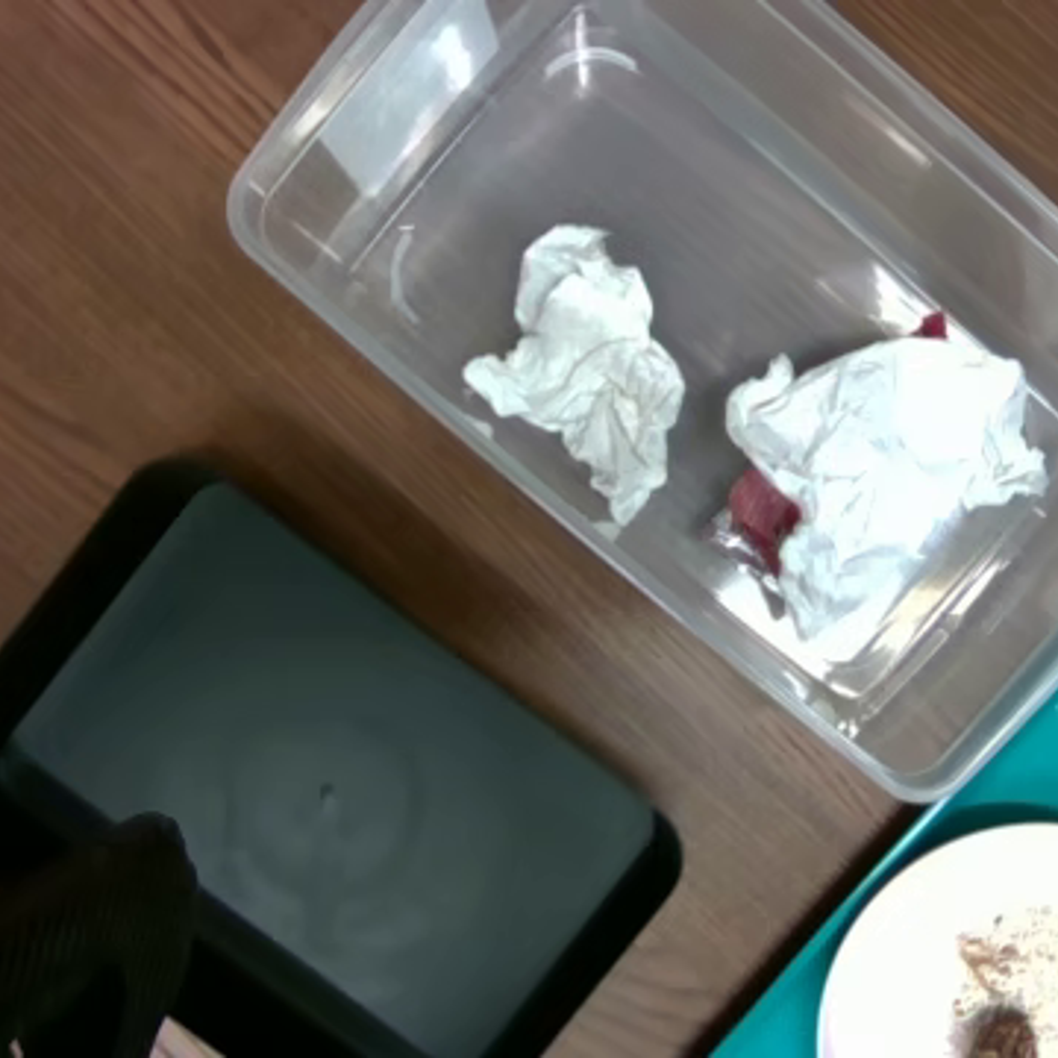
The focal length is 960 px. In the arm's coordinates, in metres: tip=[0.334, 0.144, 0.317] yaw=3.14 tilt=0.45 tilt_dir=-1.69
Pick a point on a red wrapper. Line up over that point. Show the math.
Red wrapper: pixel (765, 521)
Where the gripper would land: (608, 600)
Offset right in the picture ≈ 0.061 m
Offset up in the picture ≈ 0.035 m
Picture right, in the arm's axes = (cos(yaw), sin(yaw)) = (cos(3.14), sin(3.14)) = (-1.000, 0.002)
Picture up, in the arm's axes = (-sin(yaw), cos(yaw)) = (-0.002, -1.000)
Move = offset right × picture right + offset up × picture up = 0.061 × (-1.000, 0.002) + 0.035 × (-0.002, -1.000) = (-0.061, -0.035) m
Target = tip + move = (0.334, 0.144) + (-0.061, -0.035) = (0.273, 0.109) m
Length of the move = √((-0.061)² + (-0.035)²) = 0.070 m
Lined up to begin with (within 0.02 m)? 0.070 ≥ 0.02, so no
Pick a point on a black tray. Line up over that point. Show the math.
Black tray: pixel (301, 747)
Where the gripper would land: (608, 600)
Offset right in the picture ≈ -0.133 m
Offset up in the picture ≈ -0.065 m
Picture right, in the arm's axes = (cos(yaw), sin(yaw)) = (cos(3.14), sin(3.14)) = (-1.000, 0.002)
Picture up, in the arm's axes = (-sin(yaw), cos(yaw)) = (-0.002, -1.000)
Move = offset right × picture right + offset up × picture up = -0.133 × (-1.000, 0.002) + (-0.065) × (-0.002, -1.000) = (0.133, 0.065) m
Target = tip + move = (0.334, 0.144) + (0.133, 0.065) = (0.467, 0.209) m
Length of the move = √(0.133² + 0.065²) = 0.148 m
Lined up to begin with (within 0.02 m)? 0.148 ≥ 0.02, so no
